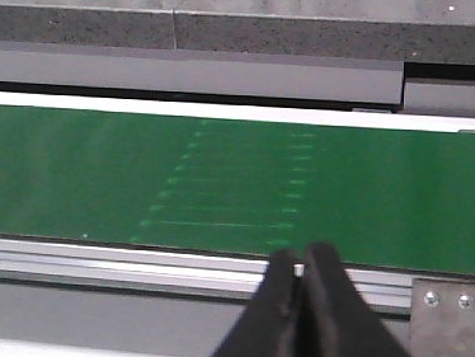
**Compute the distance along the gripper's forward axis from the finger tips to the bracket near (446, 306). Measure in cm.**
approx. 15.2 cm

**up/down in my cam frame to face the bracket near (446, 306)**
down

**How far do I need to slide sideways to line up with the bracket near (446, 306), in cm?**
6.7 cm to the right

